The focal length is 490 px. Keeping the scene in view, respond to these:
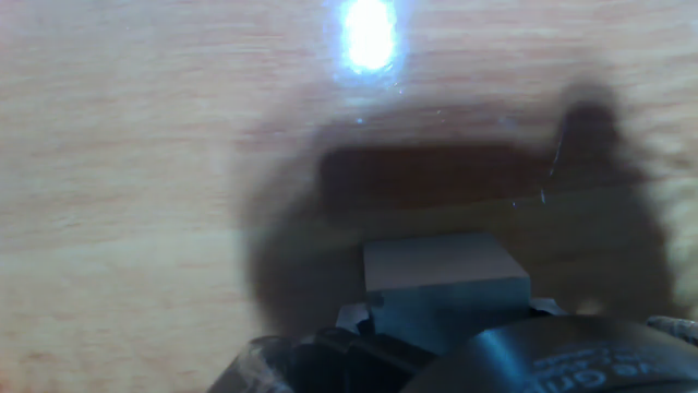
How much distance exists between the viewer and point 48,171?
19.5cm

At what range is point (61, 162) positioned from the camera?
19.4 cm

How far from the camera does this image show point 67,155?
0.194 meters

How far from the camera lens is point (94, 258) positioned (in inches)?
8.02

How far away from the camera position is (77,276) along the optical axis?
0.675ft

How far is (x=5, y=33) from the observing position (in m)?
0.183

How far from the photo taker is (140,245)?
0.203 m

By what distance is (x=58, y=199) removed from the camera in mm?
198

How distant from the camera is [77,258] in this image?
0.204 m
